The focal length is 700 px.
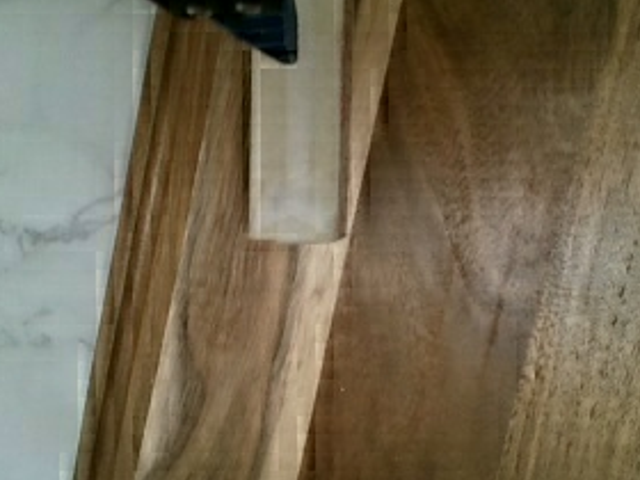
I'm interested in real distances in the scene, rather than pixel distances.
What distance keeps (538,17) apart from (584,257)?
0.09 meters

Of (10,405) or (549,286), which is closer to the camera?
(549,286)

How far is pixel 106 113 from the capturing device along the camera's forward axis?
0.29m

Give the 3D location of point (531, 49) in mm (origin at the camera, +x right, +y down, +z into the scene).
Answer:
(75, -68, 249)

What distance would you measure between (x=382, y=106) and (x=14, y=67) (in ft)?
0.52

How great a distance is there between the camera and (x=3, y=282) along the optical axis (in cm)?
30.8

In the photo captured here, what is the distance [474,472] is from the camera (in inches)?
10.43

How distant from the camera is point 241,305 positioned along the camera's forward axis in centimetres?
27.6

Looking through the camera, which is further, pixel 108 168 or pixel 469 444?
pixel 108 168

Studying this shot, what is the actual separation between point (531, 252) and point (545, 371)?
1.74 inches

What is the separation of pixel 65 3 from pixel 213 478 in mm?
202

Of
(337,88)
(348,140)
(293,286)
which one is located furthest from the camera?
(293,286)

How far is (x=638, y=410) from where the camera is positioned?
25.2 cm

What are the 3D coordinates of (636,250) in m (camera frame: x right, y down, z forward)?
(0.112, 0.004, 0.249)

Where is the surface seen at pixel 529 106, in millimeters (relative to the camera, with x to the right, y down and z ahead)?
(75, -48, 251)

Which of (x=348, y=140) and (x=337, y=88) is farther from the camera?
(x=348, y=140)

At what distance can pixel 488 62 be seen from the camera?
25.1 cm

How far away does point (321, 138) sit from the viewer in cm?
23.1

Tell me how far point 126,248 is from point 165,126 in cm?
5.1

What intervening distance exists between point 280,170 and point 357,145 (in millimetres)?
40

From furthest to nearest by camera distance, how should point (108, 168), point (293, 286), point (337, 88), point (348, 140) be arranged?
1. point (108, 168)
2. point (293, 286)
3. point (348, 140)
4. point (337, 88)

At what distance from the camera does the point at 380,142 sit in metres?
0.26

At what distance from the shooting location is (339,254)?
267 mm
